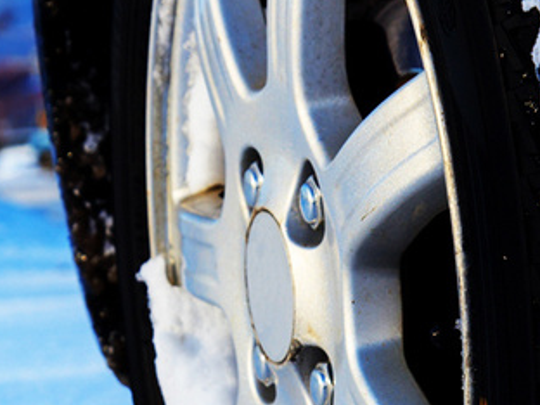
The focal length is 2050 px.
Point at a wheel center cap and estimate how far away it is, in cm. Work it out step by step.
Position in the image: (270, 286)
Edge pixels: (263, 210), (277, 362)
Size in the image = √((277 - 263)² + (362 - 210)²) = 153 px
True size ≈ 6.1 cm
Distance = focal length × true size / size in the image = 2050 × 6.1 / 153 = 81.7 cm
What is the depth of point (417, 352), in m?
0.786
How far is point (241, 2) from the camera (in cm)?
86.0
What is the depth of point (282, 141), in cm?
80.9
